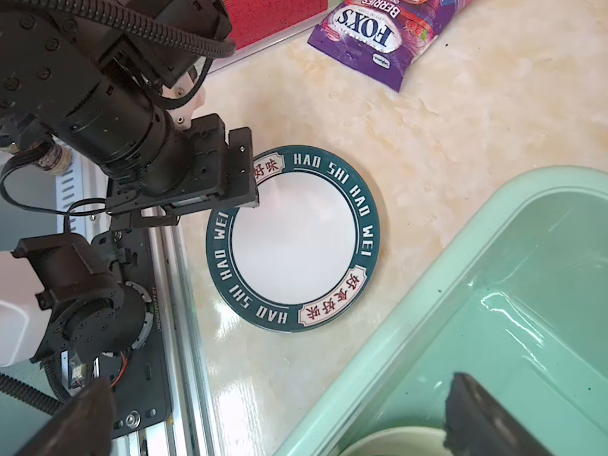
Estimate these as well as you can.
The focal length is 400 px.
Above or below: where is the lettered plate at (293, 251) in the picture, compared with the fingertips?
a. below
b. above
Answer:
b
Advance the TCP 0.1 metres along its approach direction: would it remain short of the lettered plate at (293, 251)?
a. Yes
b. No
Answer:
a
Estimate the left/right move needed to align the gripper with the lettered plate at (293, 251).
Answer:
Right 1.8 centimetres.
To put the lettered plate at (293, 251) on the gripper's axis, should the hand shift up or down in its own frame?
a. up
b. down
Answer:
b
